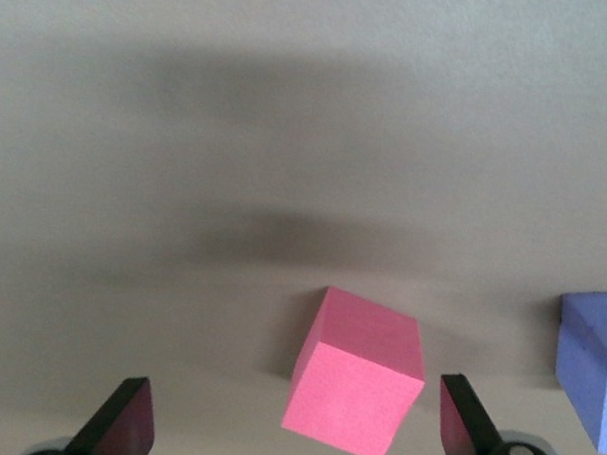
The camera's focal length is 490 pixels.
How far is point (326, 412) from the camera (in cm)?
25.9
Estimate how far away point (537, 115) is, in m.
0.258
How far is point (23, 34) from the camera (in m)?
0.267
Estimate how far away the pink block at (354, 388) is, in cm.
26.8
